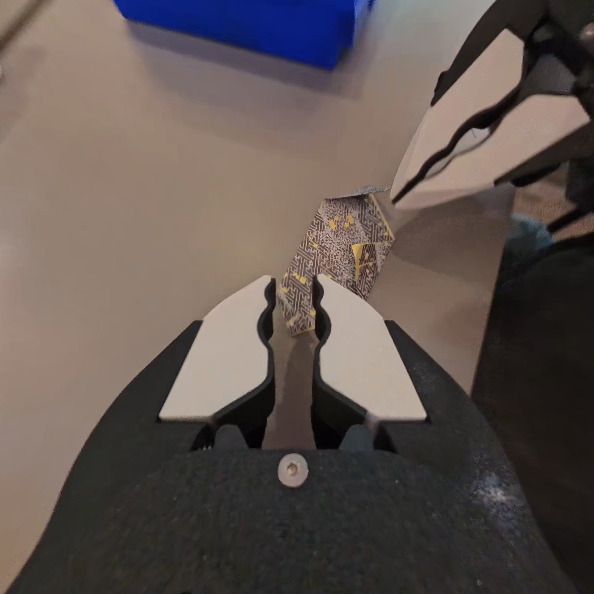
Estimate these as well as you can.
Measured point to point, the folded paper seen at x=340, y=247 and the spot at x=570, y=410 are 19.7 cm apart.
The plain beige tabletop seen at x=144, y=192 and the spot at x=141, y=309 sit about 11.5 cm from each other.
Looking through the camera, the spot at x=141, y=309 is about 21.0 cm away.
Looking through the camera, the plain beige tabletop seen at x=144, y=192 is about 23.9 cm away.
